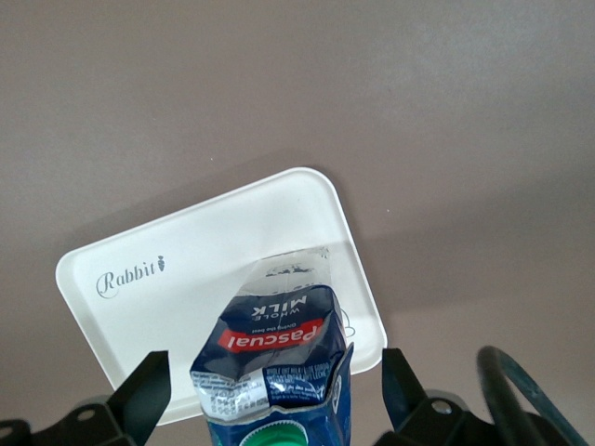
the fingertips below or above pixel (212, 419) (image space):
above
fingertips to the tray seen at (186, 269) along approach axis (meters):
0.197
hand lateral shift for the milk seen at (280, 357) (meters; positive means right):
+0.002
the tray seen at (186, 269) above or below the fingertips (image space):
above
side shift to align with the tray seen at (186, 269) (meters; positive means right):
-0.101
